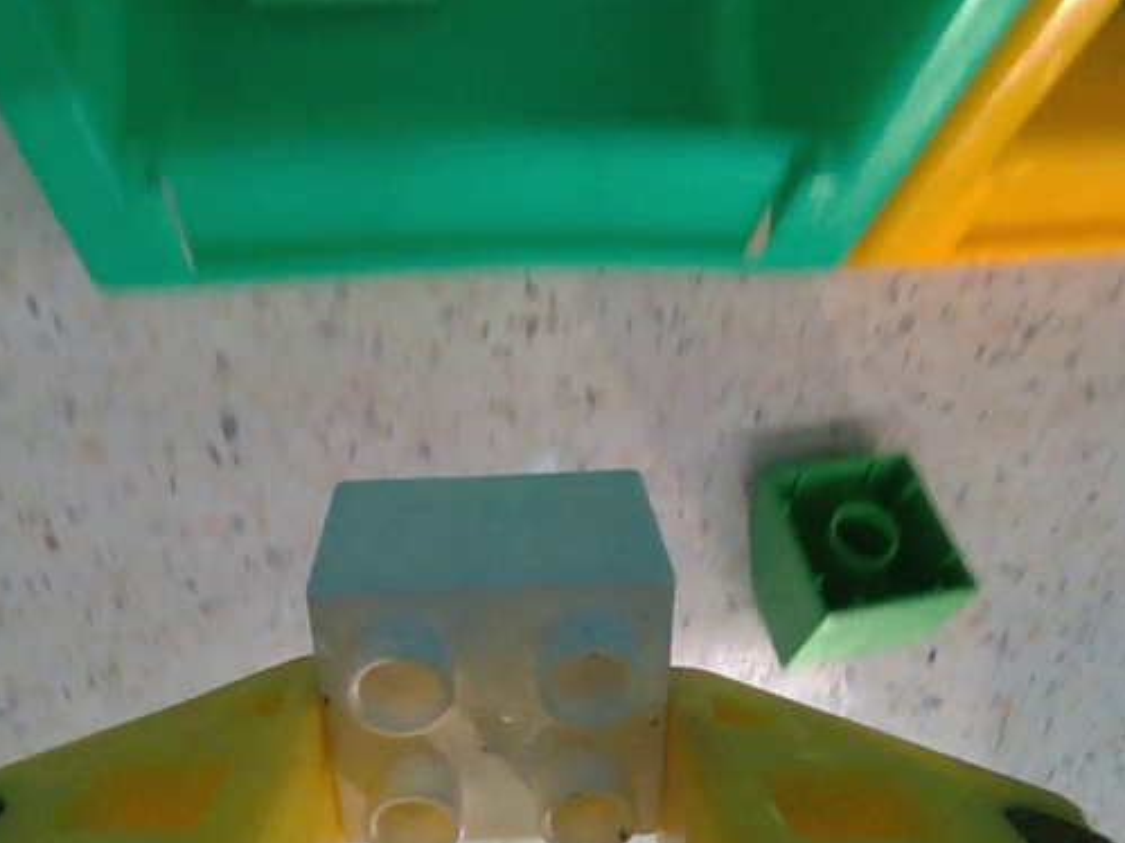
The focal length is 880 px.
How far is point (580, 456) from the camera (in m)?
0.18
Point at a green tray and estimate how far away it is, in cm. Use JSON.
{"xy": [695, 66], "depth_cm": 16.1}
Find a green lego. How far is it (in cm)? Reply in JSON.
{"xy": [860, 571], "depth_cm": 16.7}
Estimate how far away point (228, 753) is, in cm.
7.0
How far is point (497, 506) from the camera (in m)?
0.10
